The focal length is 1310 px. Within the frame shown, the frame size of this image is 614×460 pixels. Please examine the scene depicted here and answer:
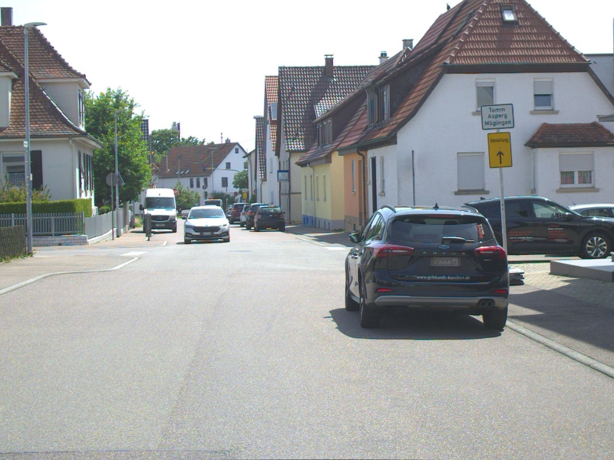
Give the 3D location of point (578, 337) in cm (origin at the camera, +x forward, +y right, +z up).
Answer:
(1482, 306, -121)

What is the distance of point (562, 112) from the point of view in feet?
154

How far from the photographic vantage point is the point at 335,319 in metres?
17.6

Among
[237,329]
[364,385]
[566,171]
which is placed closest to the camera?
[364,385]

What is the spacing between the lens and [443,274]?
15.3 m

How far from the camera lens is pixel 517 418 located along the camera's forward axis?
948cm

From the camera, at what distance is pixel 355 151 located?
5901cm

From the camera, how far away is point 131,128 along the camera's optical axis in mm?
76504

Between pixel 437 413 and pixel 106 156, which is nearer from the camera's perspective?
pixel 437 413

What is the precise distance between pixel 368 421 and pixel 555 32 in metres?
39.9

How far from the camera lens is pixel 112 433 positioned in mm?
8852

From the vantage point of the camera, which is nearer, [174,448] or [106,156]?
[174,448]

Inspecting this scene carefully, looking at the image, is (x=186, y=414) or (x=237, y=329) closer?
(x=186, y=414)

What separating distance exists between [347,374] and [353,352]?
1.84 metres

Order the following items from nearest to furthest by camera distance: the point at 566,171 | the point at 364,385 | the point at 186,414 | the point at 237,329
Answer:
1. the point at 186,414
2. the point at 364,385
3. the point at 237,329
4. the point at 566,171

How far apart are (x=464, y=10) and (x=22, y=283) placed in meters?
35.4

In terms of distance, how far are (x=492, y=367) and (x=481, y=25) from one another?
3608 centimetres

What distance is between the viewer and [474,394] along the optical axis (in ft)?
35.2

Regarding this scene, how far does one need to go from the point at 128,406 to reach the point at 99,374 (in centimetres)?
200

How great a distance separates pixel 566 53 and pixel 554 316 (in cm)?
3107

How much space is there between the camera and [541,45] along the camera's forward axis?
4700 cm

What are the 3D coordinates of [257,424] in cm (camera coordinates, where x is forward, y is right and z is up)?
(927, -35, -136)

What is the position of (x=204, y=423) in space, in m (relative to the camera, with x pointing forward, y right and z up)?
(9.26, -0.72, -1.36)
